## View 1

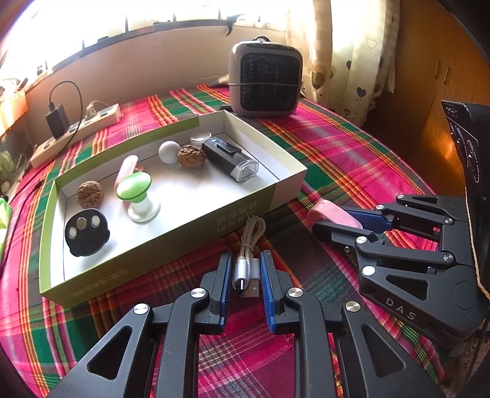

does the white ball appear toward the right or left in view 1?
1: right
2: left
2
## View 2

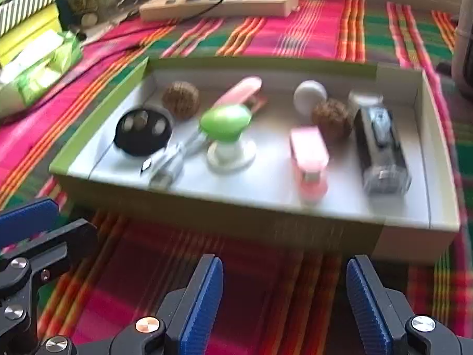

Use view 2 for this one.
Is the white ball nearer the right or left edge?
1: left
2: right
2
